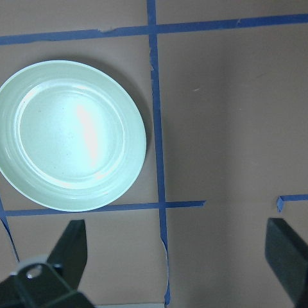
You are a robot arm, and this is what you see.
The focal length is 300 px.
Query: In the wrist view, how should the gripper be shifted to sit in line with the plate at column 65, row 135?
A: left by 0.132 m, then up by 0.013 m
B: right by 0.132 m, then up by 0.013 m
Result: A
